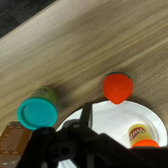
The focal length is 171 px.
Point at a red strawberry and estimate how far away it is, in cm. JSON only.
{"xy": [117, 88], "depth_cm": 24.2}
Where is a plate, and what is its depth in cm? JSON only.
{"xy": [110, 121], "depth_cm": 31.4}
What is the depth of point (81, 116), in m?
0.128
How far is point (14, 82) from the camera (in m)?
0.261
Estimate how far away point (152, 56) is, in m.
0.273
